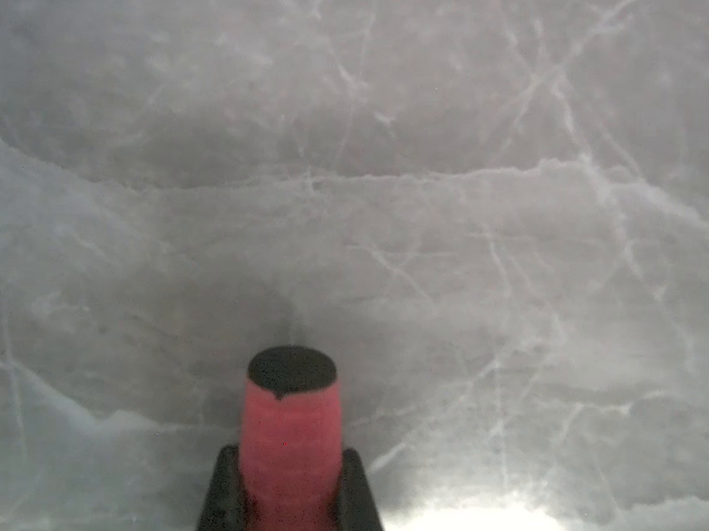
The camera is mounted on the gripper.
<question>Checking: how far is the point at [251, 71] from my camera right now?
A. 5.9 cm
B. 9.0 cm</question>
<answer>B.</answer>
<question>Check: the point at [320, 320] nearer than 5 cm to camera?
A. No
B. Yes</question>
<answer>A.</answer>
<question>What depth would a depth sensor at the camera report for the point at [170, 463]?
A. 9.5 cm
B. 6.5 cm</question>
<answer>A.</answer>
<question>The point at [251, 71] and the point at [620, 162]: distance?
A. 8.9 cm
B. 31.9 cm
C. 60.6 cm
D. 16.8 cm</question>
<answer>A.</answer>
